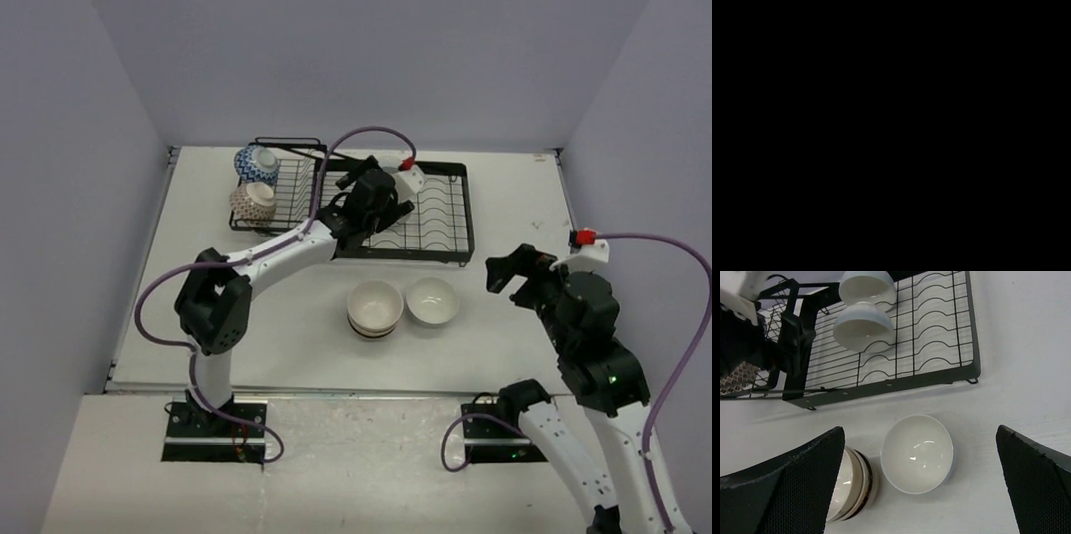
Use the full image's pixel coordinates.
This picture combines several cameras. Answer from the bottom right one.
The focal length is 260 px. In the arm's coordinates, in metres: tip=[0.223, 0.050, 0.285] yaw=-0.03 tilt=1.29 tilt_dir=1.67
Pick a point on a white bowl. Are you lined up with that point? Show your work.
White bowl: pixel (917, 454)
Where the gripper would land, going straight down: (994, 472)
Error right in the picture ≈ -0.126 m
Error up in the picture ≈ 0.035 m
Picture right, in the arm's axes = (cos(yaw), sin(yaw)) = (cos(-0.03), sin(-0.03)) = (1.000, -0.030)
Picture up, in the arm's axes = (-sin(yaw), cos(yaw)) = (0.030, 1.000)
Move = error right × picture right + error up × picture up = -0.126 × (1.000, -0.030) + 0.035 × (0.030, 1.000) = (-0.125, 0.039) m
Target = tip + move = (0.223, 0.050) + (-0.125, 0.039) = (0.098, 0.089) m
Length of the move = √((-0.125)² + 0.039²) = 0.131 m
Lined up (within 0.02 m)? 0.131 ≥ 0.02, so no
